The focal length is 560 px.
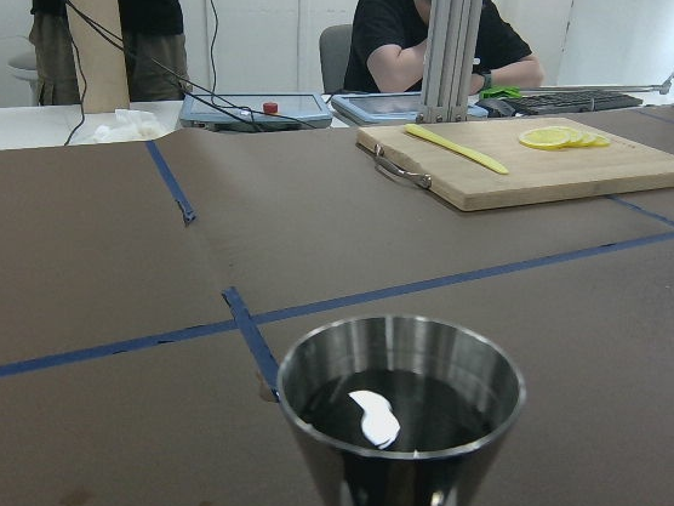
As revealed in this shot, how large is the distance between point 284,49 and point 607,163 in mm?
2231

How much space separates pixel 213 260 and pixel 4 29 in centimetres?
200.5

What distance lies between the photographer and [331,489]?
15.8 centimetres

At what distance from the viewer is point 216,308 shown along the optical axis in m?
0.35

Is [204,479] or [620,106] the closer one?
[204,479]

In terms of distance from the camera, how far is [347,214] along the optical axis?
0.49 metres

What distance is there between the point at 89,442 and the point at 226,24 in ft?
8.10

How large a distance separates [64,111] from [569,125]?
3.227 feet

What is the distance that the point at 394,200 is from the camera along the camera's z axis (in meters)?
0.53

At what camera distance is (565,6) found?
7.876 ft

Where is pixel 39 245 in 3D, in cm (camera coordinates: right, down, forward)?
(-21.7, -0.5, 41.5)

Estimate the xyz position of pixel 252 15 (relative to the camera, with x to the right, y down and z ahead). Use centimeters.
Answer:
(-36.8, -104.1, 247.5)

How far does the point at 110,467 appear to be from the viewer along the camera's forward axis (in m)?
0.24

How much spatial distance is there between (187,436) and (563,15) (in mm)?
2648

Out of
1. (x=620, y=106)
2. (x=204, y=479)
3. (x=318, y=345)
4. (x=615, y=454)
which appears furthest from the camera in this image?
(x=620, y=106)

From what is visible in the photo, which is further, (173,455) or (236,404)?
(236,404)

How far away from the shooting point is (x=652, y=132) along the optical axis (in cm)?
82.5

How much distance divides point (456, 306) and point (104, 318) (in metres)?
0.22

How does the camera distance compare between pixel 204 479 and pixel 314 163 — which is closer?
pixel 204 479

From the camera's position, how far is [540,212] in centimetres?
51.5

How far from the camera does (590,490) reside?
236 mm

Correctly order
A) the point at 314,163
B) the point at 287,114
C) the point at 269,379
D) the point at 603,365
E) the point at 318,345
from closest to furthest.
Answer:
the point at 318,345, the point at 269,379, the point at 603,365, the point at 314,163, the point at 287,114

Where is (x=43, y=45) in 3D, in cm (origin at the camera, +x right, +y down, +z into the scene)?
(-74.2, -52.4, 143.1)
